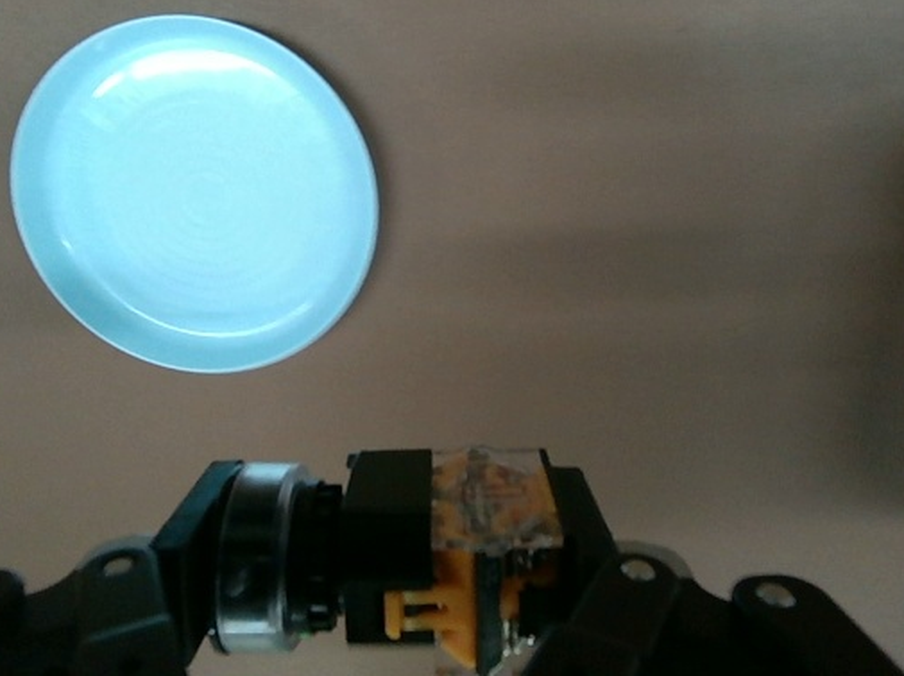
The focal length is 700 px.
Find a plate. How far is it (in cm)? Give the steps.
Location: (196, 192)
Opposite edges: (11, 194), (378, 194)
Size in pixels = 378 - 11 = 367 px
True size ≈ 18.7 cm
Depth = focal length · true size / size in pixels = 700 · 18.7 / 367 = 35.7 cm
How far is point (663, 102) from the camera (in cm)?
35.3
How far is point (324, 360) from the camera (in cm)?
39.5
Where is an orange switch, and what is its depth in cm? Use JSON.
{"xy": [478, 507], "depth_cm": 12.9}
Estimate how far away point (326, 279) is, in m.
0.371
